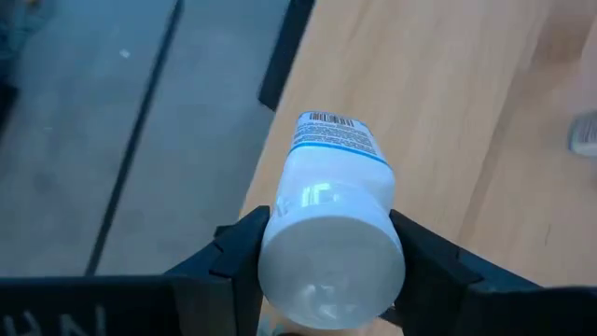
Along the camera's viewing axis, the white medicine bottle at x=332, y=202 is 0.076 m out.
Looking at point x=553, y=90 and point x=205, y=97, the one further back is point x=205, y=97.
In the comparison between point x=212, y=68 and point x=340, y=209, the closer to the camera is point x=340, y=209.
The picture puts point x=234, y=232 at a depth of 0.083 m.
